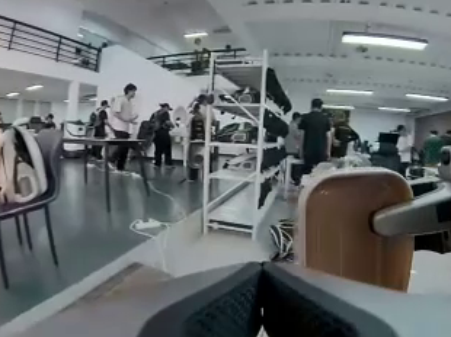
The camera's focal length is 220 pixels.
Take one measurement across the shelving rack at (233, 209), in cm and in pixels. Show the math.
True span ≈ 186.1 cm
Edge pixels: (239, 231), (246, 57)
Span in pixels = √((246 - 239)² + (231 - 57)²) = 174 px
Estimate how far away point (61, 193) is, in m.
2.175
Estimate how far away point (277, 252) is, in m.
1.959
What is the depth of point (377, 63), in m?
3.822
